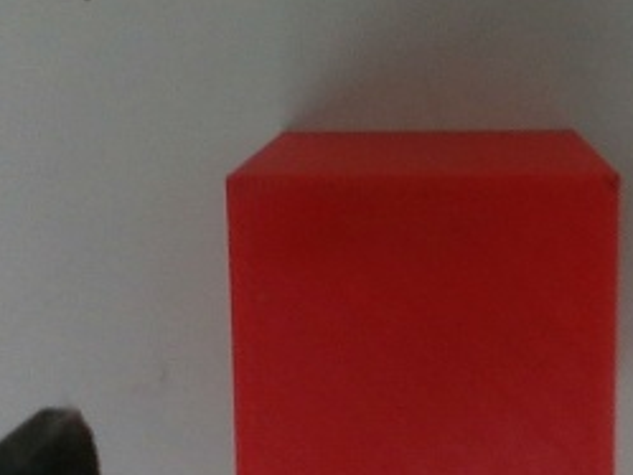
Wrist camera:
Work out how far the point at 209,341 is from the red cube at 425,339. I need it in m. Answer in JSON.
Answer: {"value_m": 0.064}
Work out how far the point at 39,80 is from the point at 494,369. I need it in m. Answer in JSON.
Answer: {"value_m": 0.094}
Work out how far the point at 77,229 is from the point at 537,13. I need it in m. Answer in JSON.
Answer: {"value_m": 0.086}
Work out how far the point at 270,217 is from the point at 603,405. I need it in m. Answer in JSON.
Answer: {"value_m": 0.049}
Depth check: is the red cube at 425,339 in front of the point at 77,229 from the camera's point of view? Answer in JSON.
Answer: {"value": true}
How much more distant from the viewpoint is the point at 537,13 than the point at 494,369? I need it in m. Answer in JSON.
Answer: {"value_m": 0.037}
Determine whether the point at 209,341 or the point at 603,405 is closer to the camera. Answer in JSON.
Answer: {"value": "point at 603,405"}
